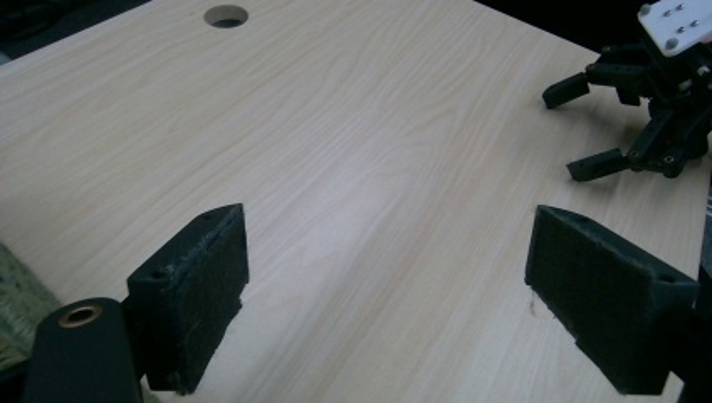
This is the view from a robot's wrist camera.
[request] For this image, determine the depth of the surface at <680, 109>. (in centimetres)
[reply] approx. 28.2 centimetres
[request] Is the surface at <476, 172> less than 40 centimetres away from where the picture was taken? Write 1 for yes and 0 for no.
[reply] 1
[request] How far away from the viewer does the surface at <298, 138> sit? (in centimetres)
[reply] approx. 32.1 centimetres
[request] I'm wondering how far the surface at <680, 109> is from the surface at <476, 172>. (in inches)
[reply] approx. 6.3 inches
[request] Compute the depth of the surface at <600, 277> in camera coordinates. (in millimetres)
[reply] approx. 73 millimetres
